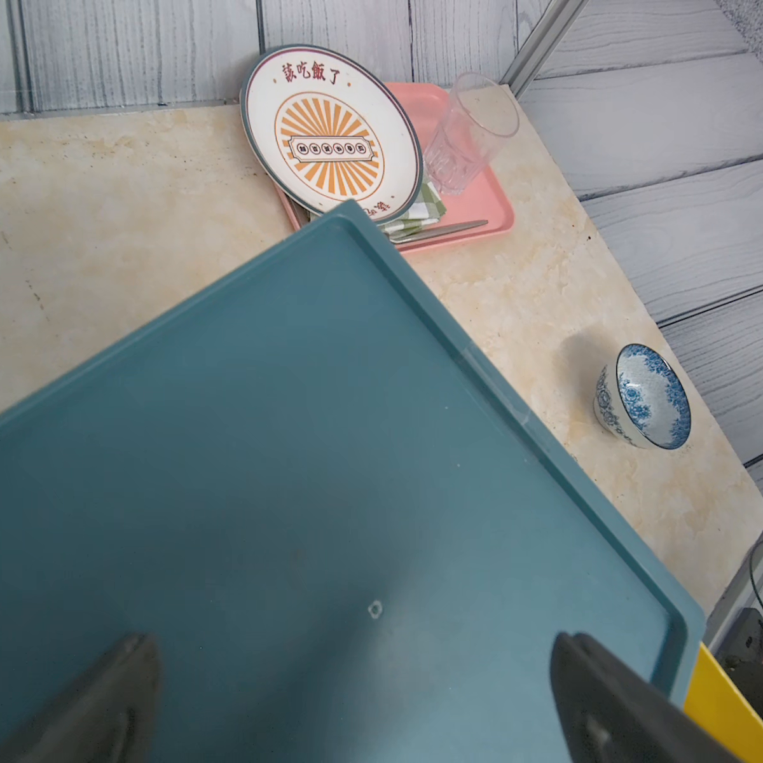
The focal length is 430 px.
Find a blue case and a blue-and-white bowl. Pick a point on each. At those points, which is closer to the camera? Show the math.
Blue case: pixel (291, 462), depth ≈ 12.1 cm
Blue-and-white bowl: pixel (655, 404), depth ≈ 50.4 cm
Comparison: 12.1 < 50.4
Closer to the camera: blue case
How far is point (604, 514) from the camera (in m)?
0.154
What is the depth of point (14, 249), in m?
0.320
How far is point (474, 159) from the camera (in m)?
0.476
